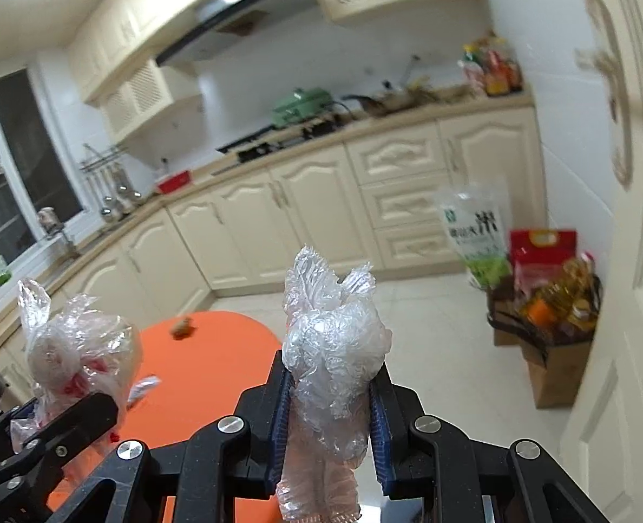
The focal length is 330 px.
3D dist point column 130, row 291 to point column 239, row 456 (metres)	1.8
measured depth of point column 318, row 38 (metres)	1.6
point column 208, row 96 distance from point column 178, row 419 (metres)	2.2
